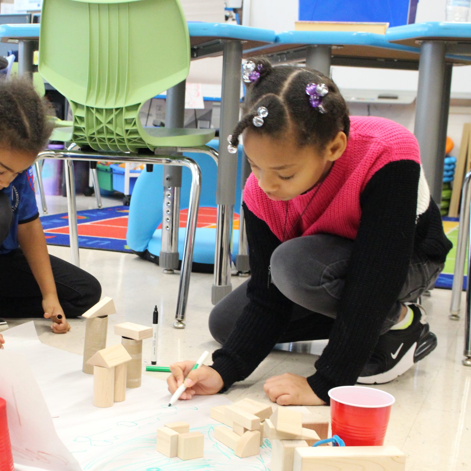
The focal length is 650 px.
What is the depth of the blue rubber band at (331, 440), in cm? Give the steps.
Opposite edges: (311, 445), (345, 445)
Real size ≈ 4.4 cm
Size in pixels = 345 - 311 = 34 px
Depth = focal length · real size / size in pixels = 650 · 4.4 / 34 = 84.1 cm
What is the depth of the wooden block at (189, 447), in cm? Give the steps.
Opposite edges: (190, 432), (190, 459)
Real size ≈ 3.8 cm
Size in pixels = 459 - 432 = 27 px
Depth = focal length · real size / size in pixels = 650 · 3.8 / 27 = 91.5 cm
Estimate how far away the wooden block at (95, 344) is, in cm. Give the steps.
Opposite edges: (96, 317), (92, 373)
Real size ≈ 10.9 cm
Size in pixels = √((96 - 92)² + (373 - 317)²) = 56 px
Depth = focal length · real size / size in pixels = 650 · 10.9 / 56 = 126.5 cm
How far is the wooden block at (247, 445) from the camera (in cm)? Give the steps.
Opposite edges: (247, 431), (247, 456)
Real size ≈ 3.7 cm
Size in pixels = 456 - 431 = 25 px
Depth = focal length · real size / size in pixels = 650 · 3.7 / 25 = 96.2 cm
